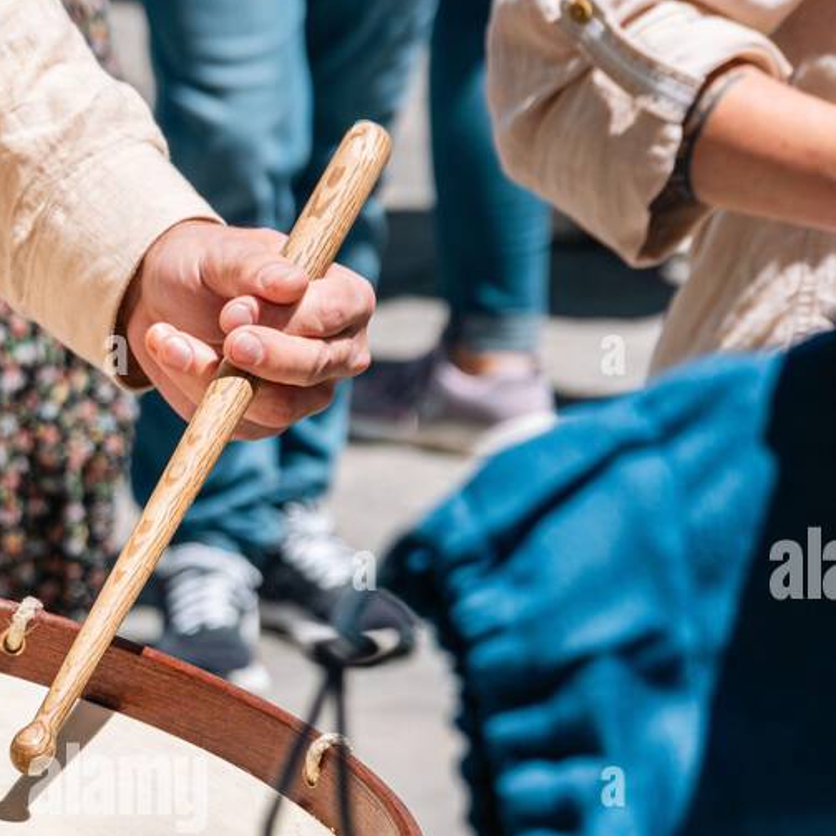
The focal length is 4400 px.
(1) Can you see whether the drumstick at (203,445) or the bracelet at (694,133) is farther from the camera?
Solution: The bracelet
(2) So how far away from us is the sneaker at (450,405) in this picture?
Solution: ~462 centimetres
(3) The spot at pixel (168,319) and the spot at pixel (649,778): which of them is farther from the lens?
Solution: The spot at pixel (168,319)
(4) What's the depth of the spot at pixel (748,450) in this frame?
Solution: ~168 centimetres
